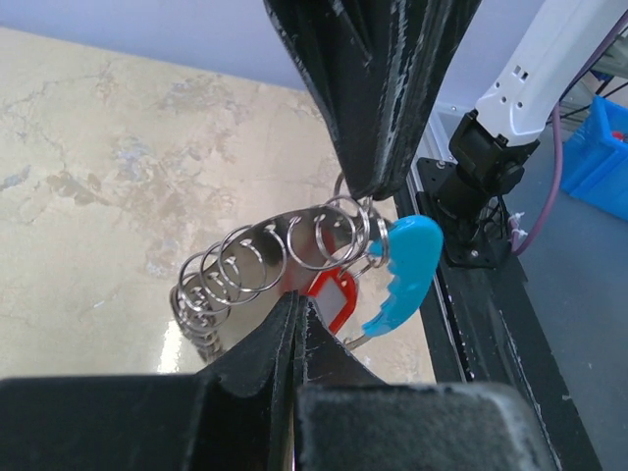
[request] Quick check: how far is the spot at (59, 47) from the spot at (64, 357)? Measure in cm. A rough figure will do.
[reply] Approx. 48 cm.
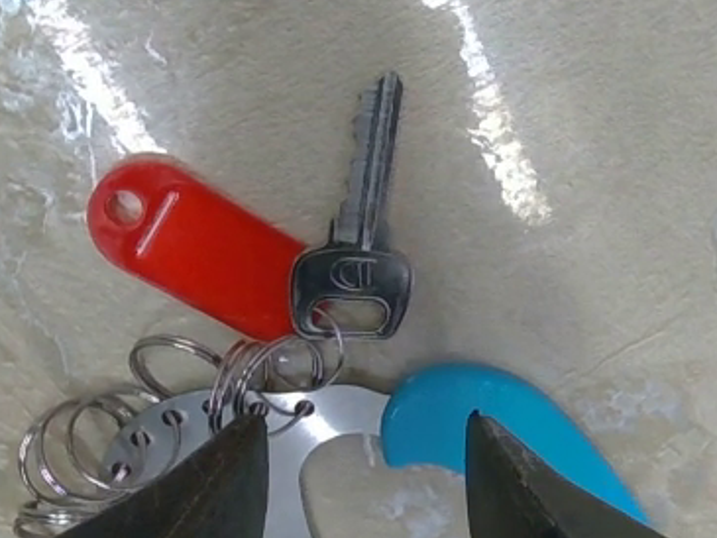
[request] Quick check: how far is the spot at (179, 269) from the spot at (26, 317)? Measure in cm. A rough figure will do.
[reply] Approx. 3 cm.
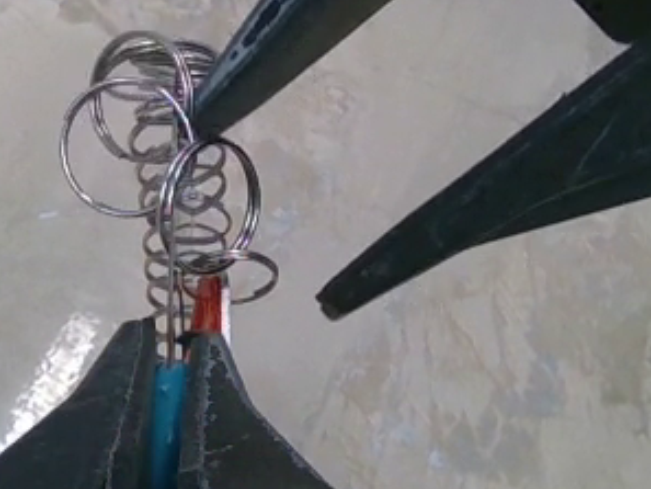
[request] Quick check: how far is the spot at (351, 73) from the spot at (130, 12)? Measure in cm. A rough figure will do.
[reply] Approx. 13 cm.
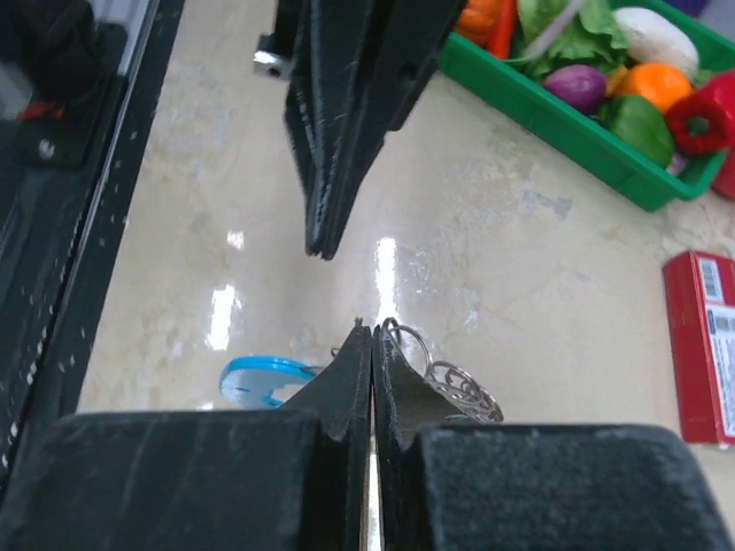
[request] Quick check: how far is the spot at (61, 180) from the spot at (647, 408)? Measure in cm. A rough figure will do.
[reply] Approx. 62 cm.
